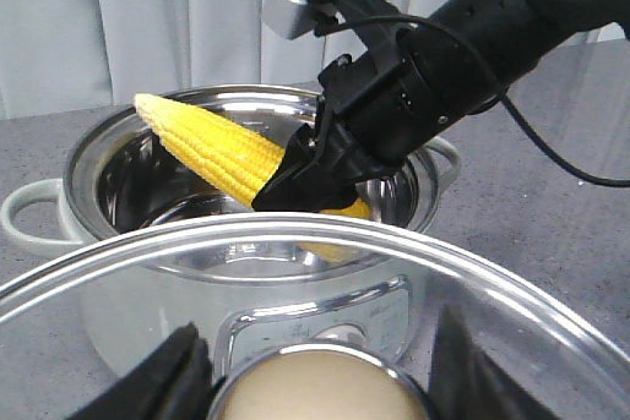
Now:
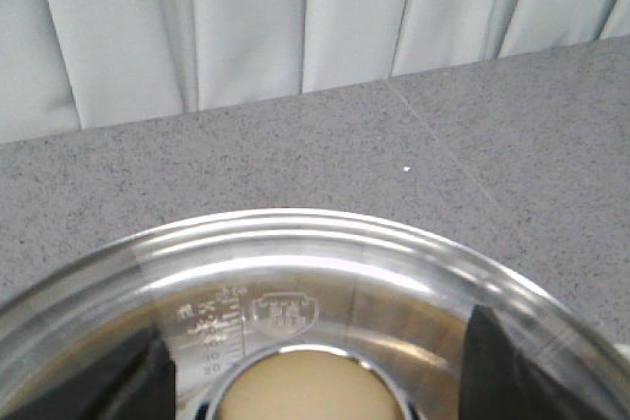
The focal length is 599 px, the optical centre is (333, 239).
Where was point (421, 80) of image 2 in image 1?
hidden
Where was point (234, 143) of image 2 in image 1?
hidden
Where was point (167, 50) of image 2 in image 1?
[171, 52]
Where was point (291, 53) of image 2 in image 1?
[252, 58]
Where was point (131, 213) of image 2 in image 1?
hidden
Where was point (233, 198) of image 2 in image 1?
hidden
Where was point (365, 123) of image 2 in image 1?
hidden
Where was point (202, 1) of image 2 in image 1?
[195, 20]
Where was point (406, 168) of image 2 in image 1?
hidden
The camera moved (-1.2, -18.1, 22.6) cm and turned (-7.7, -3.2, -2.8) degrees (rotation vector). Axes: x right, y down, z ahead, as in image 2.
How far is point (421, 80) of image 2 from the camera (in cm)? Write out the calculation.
In image 1: hidden, so can't triangulate
Estimated depth: about 58.1 cm
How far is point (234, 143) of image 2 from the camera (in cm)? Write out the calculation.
In image 1: hidden, so can't triangulate
Estimated depth: about 48.8 cm
